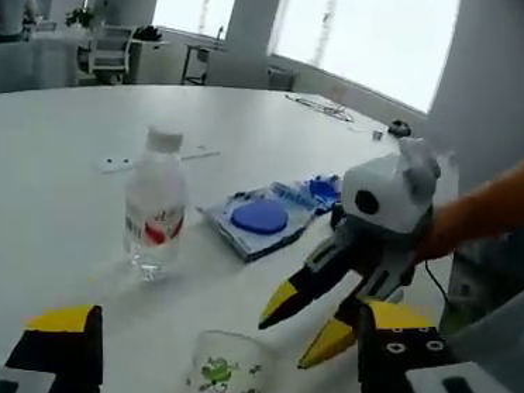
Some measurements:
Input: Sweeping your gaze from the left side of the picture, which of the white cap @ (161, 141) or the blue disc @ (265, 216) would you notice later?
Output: The blue disc.
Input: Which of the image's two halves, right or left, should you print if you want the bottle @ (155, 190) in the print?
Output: Left.
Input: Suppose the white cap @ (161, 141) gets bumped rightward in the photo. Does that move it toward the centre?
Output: Yes.
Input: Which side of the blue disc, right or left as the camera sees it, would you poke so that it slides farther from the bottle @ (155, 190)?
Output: Left.
